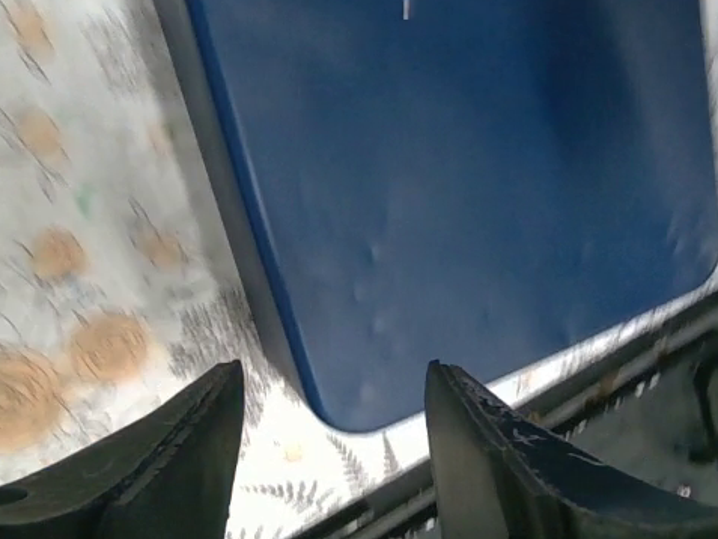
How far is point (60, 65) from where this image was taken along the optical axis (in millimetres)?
224

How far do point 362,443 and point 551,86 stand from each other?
17.0cm

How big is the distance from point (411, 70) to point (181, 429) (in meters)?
0.144

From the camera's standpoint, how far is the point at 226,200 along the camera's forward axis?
0.245m

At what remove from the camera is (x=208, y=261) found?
0.833 feet

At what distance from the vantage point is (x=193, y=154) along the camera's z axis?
0.804ft

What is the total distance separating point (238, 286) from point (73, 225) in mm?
66

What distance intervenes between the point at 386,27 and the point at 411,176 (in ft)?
0.149

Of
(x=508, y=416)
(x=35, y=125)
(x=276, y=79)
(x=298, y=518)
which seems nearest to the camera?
(x=508, y=416)

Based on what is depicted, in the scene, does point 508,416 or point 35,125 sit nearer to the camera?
point 508,416

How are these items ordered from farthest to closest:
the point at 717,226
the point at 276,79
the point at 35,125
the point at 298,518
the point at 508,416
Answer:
the point at 298,518
the point at 717,226
the point at 35,125
the point at 276,79
the point at 508,416

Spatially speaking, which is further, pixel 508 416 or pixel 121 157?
pixel 121 157

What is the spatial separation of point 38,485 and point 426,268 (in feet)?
0.512

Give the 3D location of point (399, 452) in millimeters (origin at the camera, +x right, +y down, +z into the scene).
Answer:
(19, 86, 302)

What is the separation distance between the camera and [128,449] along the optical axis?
0.291ft

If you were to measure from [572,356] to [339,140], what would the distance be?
194 mm

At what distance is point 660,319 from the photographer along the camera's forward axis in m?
0.350

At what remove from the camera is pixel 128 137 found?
23.6 cm

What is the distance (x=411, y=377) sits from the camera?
220mm

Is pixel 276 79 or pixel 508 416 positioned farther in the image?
pixel 276 79

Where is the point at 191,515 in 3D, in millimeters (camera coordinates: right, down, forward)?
(-25, 36, 93)

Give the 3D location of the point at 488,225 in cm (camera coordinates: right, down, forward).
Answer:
(4.4, -1.5, 22.3)

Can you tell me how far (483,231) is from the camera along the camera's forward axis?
0.223 metres
